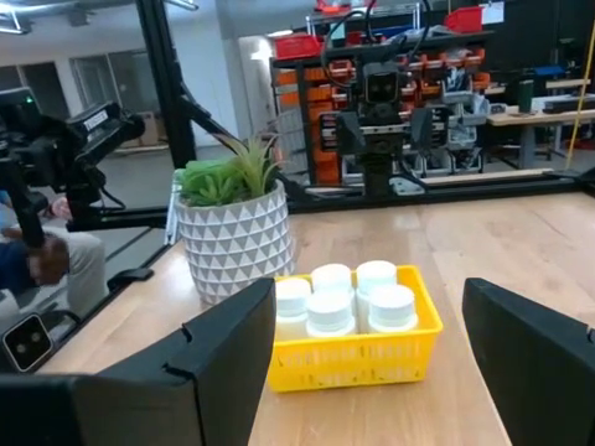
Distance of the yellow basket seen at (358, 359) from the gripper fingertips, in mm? 215 mm.
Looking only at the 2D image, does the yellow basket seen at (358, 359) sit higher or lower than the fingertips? Lower.
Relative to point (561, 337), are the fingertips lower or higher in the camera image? Higher.
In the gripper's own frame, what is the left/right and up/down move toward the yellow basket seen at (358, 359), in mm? 12 mm right and 148 mm down.
